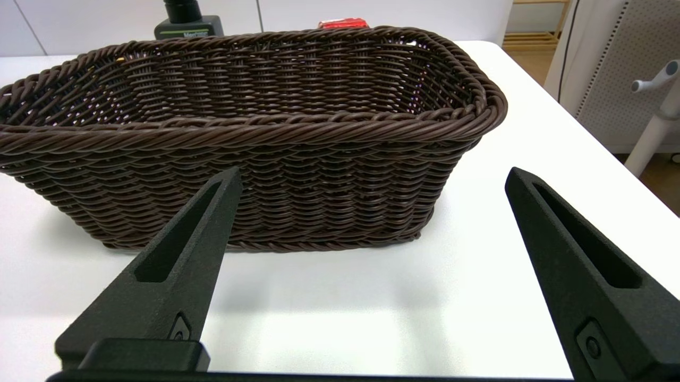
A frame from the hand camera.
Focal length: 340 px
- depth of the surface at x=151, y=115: 0.324 metres.
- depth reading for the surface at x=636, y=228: 0.240 metres.
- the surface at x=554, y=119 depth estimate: 0.363 metres.
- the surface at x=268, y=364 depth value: 0.176 metres.
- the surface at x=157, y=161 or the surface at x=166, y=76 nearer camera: The surface at x=157, y=161.
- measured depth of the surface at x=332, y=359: 0.175 metres.
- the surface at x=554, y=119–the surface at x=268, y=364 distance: 0.365 metres.
